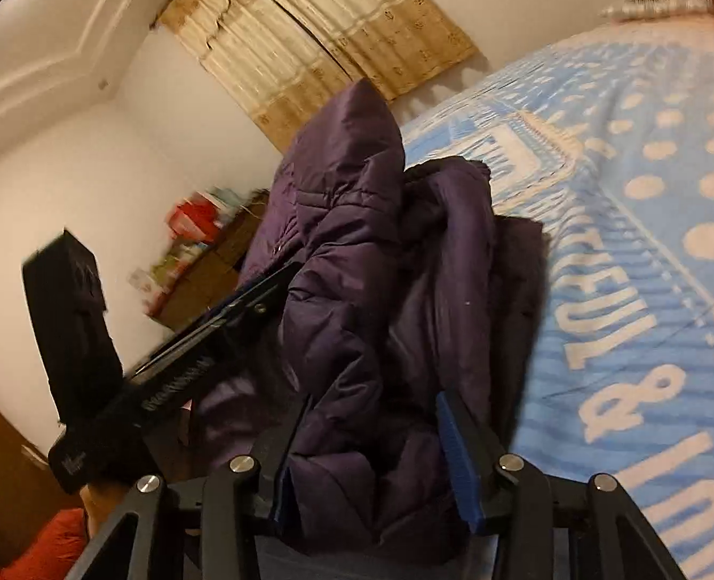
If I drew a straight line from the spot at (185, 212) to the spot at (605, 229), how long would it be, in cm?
Approx. 248.3 centimeters
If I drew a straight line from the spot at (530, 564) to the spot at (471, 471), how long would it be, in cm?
Approx. 3.0 centimeters
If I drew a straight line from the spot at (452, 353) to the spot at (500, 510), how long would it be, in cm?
Approx. 6.2 centimeters
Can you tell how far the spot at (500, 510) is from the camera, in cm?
Approx. 5.6 centimeters
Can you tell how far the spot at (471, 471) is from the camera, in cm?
Approx. 6.7 centimeters
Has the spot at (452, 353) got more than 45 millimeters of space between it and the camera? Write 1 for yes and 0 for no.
1
